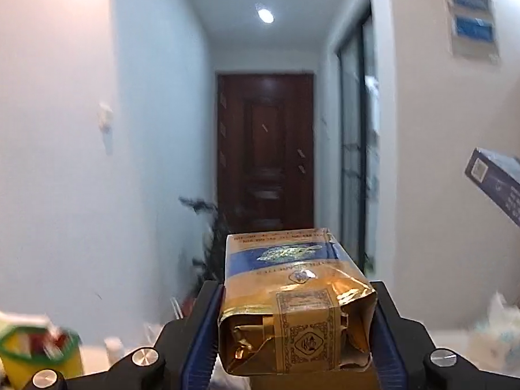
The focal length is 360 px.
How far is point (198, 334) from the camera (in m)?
0.083
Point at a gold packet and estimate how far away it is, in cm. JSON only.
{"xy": [299, 306], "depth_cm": 9.6}
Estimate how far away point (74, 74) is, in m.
0.977
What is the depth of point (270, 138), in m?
4.189
